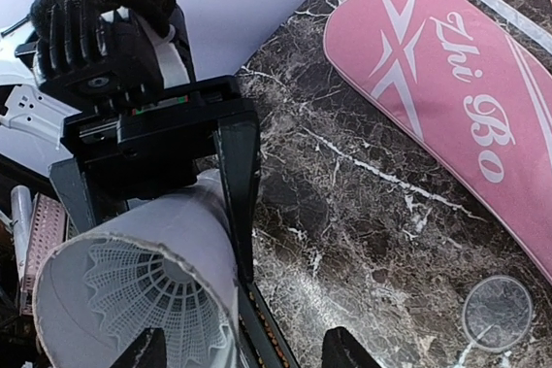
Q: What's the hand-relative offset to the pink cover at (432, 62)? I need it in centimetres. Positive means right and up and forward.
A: [+23.7, +6.2, +32.4]
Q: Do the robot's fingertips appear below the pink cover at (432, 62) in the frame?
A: yes
